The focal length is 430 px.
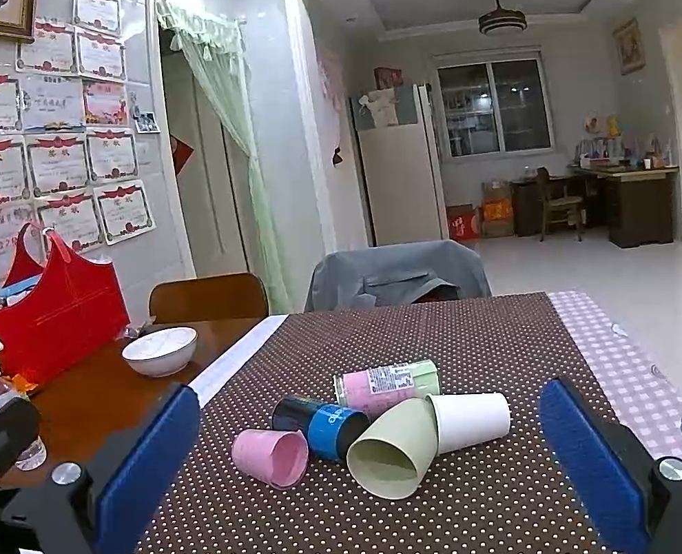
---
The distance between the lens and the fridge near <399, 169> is 405cm.
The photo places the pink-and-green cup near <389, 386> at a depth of 51cm.
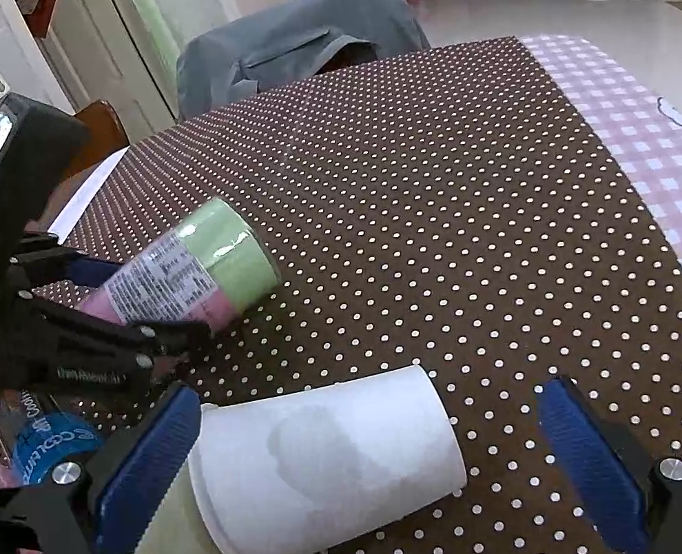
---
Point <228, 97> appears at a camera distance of 74cm.
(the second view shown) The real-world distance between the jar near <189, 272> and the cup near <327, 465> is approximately 13cm.
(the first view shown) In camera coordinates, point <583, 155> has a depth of 445cm.
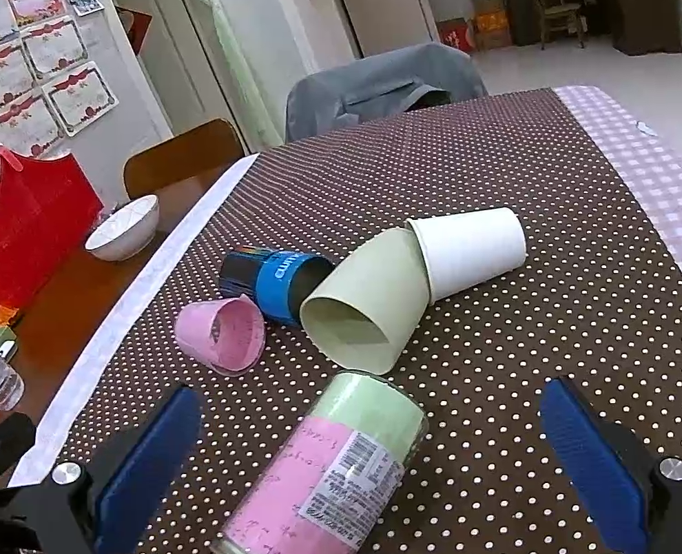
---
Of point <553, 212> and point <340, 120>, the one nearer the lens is point <553, 212>.
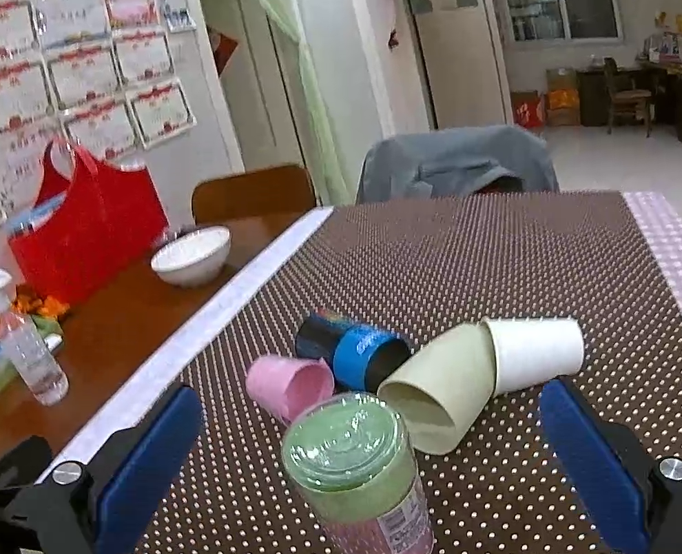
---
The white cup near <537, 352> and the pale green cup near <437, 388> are 10cm apart.
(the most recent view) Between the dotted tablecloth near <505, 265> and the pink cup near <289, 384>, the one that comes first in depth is the pink cup.
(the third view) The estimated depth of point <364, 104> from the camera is 99cm.
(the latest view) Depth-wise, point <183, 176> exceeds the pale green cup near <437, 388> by 119cm.
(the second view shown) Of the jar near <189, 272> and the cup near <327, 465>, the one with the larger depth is the jar.
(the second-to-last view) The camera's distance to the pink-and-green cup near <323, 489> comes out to 19cm.
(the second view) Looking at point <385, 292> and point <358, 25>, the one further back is point <358, 25>.
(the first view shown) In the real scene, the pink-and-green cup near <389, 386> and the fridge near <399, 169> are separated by 377cm, point to point.
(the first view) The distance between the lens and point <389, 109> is 392cm.
